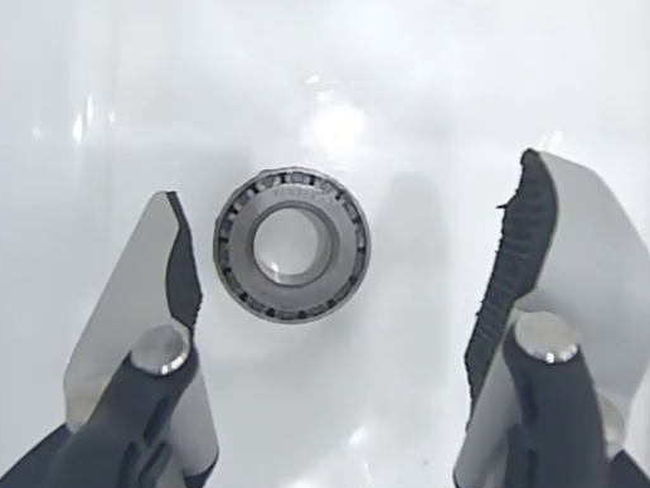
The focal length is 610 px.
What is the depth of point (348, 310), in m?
0.16
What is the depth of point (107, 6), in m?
0.15
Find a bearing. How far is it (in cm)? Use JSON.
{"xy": [291, 249], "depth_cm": 15.4}
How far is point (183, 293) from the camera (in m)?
0.10
